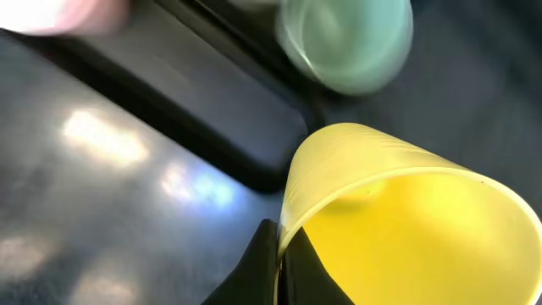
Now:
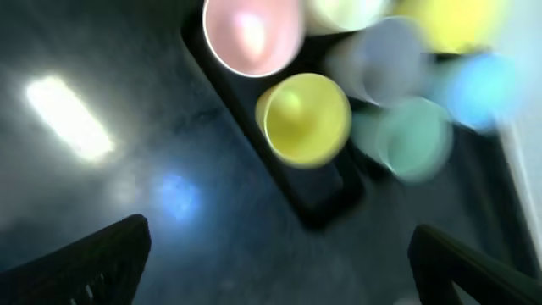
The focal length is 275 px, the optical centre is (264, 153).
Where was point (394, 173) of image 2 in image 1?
[341, 87]
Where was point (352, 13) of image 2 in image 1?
out of view
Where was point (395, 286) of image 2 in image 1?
hidden
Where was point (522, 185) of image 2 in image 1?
out of view
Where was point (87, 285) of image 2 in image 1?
on the gripper
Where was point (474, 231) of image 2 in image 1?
[524, 127]
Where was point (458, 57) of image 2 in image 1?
out of view
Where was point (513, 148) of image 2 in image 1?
out of view
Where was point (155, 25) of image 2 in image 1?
out of view
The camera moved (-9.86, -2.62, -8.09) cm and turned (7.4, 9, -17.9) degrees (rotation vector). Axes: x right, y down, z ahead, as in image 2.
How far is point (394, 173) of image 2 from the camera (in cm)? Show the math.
Same point in image 1: (341, 87)
Lens distortion: small
Corrected for the turn = (341, 87) rotated by (-7.4, -9, 17.9) degrees = (306, 144)
Shift in x = 306 - 394 = -88 px
Pixels from centre = 306 - 264 = 42 px
Depth = (focal length · move right - pixels from centre · move ahead) / shift = (275 · (-9.86) - 42 · (-8.09)) / (-88) = (-2711.5 - (-339.78)) / (-88) = -2371.72 / (-88) = 27.0 cm
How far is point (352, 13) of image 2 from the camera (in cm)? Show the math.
Same point in image 1: out of view, so can't triangulate
Depth by eye ≈ 23.0 cm
